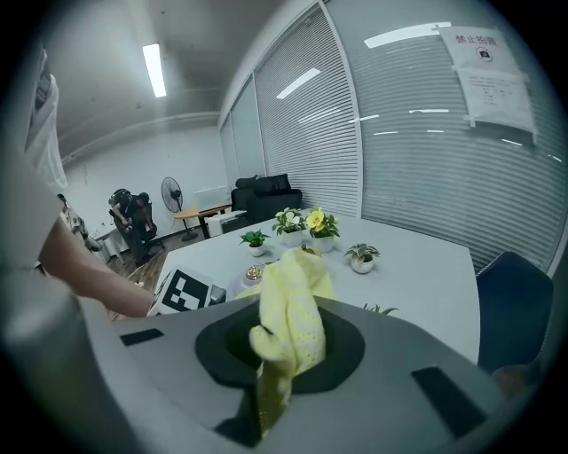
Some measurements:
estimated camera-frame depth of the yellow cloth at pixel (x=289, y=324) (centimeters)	7
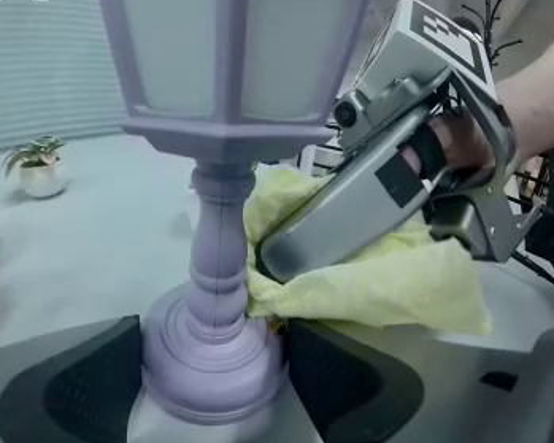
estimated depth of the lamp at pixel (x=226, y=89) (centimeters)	4
